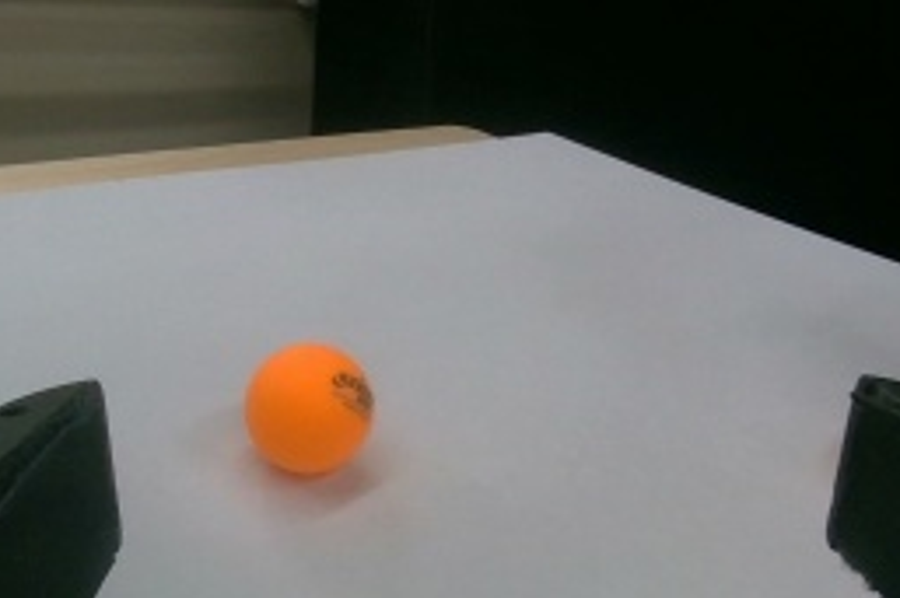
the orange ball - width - 37 mm.
